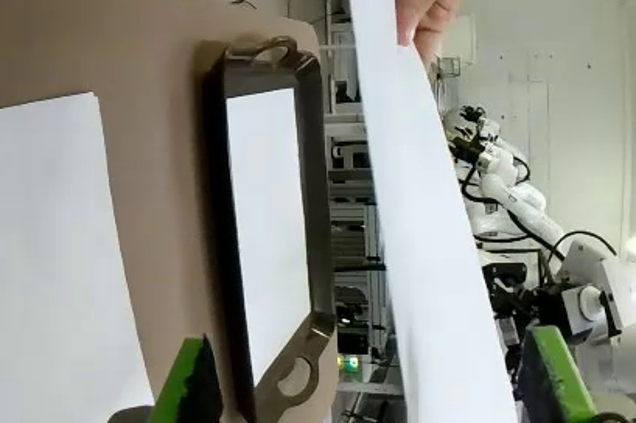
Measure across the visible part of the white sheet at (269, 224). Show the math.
True span ≈ 29.0 cm
Edge pixels: (259, 94), (279, 351)
Span in pixels = √((279 − 259)² + (351 − 94)²) = 258 px
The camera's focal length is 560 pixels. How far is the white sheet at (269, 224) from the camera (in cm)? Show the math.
Distance = focal length × true span / span in pixels = 560 × 29.0 / 258 = 62.9 cm
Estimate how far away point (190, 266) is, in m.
0.451
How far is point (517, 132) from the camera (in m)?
4.875
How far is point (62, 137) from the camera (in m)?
0.305
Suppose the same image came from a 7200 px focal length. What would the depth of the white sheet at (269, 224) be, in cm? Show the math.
Distance = focal length × true span / span in pixels = 7200 × 29.0 / 258 = 809.3 cm
